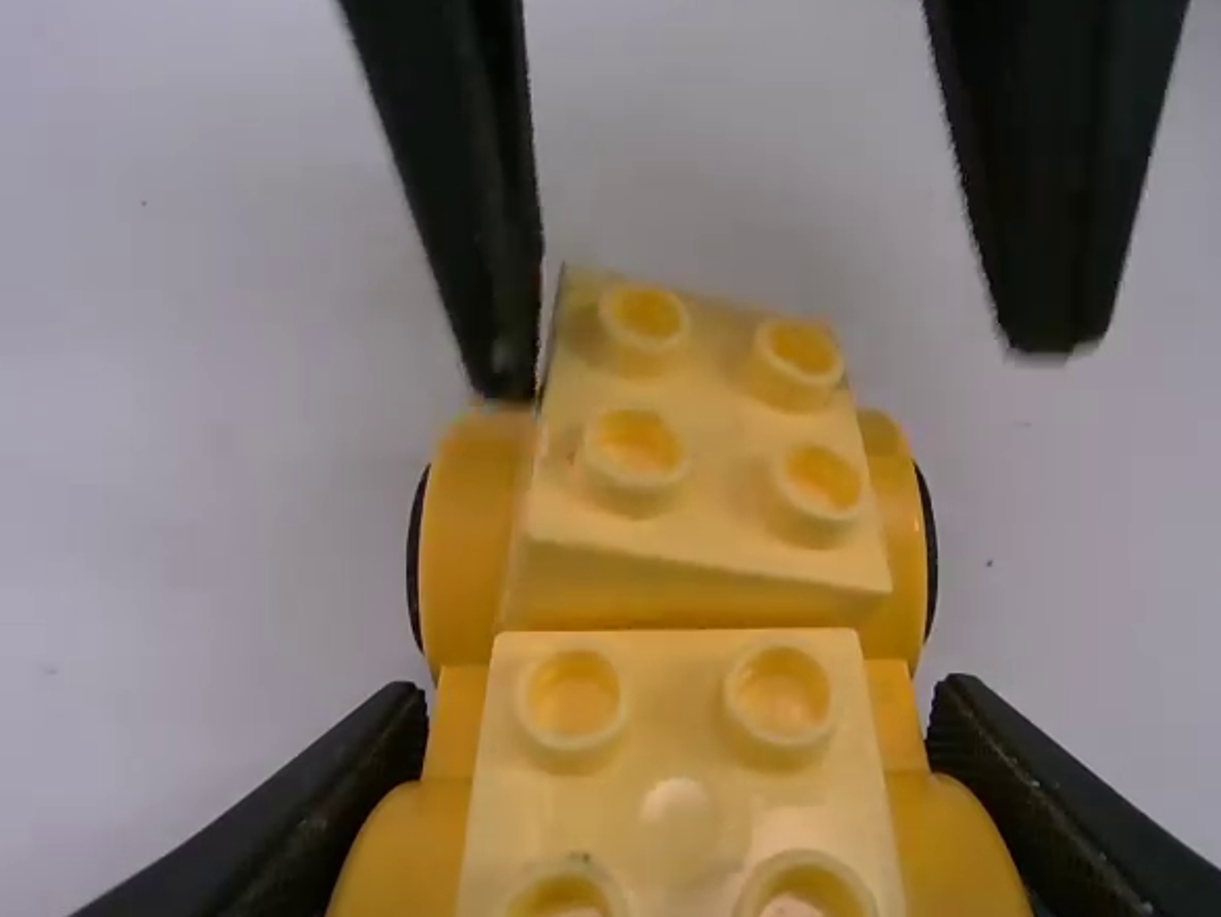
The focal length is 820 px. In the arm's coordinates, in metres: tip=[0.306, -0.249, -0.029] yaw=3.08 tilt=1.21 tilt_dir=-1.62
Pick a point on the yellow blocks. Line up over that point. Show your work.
Yellow blocks: at (684, 818)
Spot straight below the gripper: (686, 726)
Offset right in the picture ≈ 0.001 m
Offset up in the picture ≈ -0.020 m
Picture right, in the arm's axes = (cos(yaw), sin(yaw)) = (cos(3.08), sin(3.08)) = (-0.998, 0.062)
Picture up, in the arm's axes = (-sin(yaw), cos(yaw)) = (-0.062, -0.998)
Move = offset right × picture right + offset up × picture up = 0.001 × (-0.998, 0.062) + (-0.020) × (-0.062, -0.998) = (0.000, 0.020) m
New position = tip + move = (0.306, -0.249) + (0.000, 0.020) = (0.306, -0.229) m
Length of the move = √(0.000² + 0.020²) = 0.02000 m
Lined up before the move (within 0.02 m)? 0.02000 ≥ 0.02, so no
